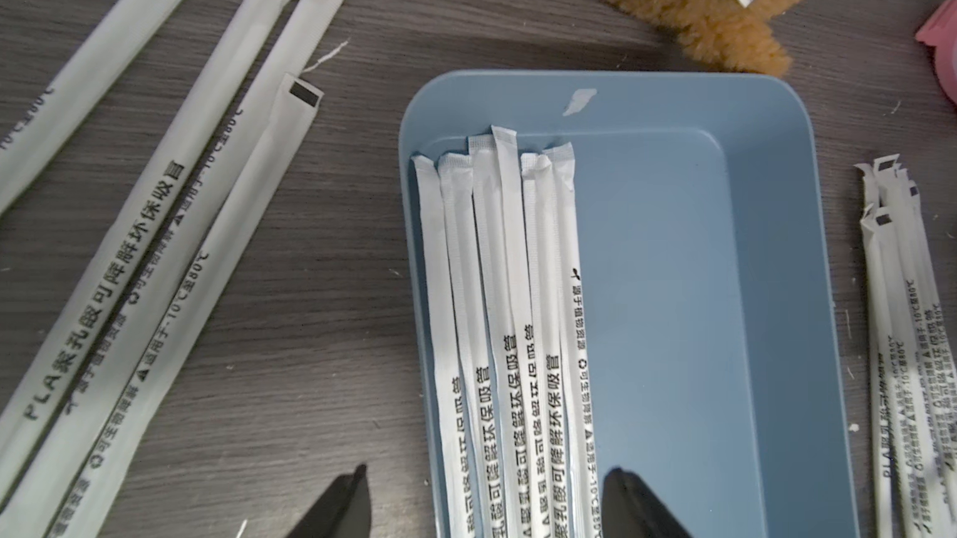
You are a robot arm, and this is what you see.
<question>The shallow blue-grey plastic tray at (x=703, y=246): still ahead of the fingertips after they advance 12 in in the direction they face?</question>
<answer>Nope</answer>
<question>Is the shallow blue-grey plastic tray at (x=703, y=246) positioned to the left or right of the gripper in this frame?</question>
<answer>right</answer>
